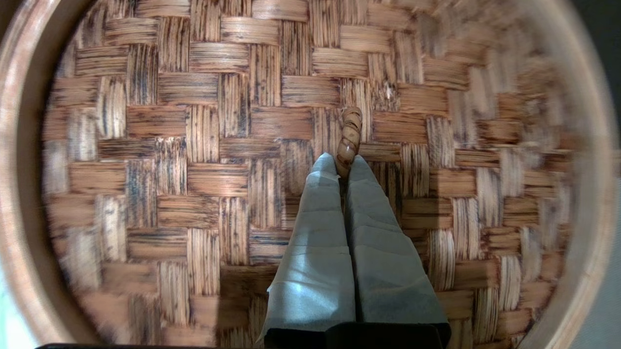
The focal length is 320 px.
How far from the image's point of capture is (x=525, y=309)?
15.3cm

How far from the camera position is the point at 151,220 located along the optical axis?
5.48 inches

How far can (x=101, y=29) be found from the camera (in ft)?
0.457

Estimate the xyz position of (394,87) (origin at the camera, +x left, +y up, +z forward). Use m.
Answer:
(-0.039, 0.040, 0.147)

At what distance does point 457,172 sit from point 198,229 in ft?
0.399

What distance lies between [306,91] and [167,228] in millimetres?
86

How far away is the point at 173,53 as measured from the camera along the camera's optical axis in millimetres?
140

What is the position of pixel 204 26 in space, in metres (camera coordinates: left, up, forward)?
(0.046, 0.065, 0.141)

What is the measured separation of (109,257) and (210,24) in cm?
11.1

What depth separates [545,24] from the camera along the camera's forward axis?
15.1 cm

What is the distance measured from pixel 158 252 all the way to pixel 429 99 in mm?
142

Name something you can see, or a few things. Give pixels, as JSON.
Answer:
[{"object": "small twisted loop handle", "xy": [349, 133]}]

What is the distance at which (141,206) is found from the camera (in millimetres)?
139

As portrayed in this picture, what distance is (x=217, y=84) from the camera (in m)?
0.141

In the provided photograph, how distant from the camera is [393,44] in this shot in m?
0.148
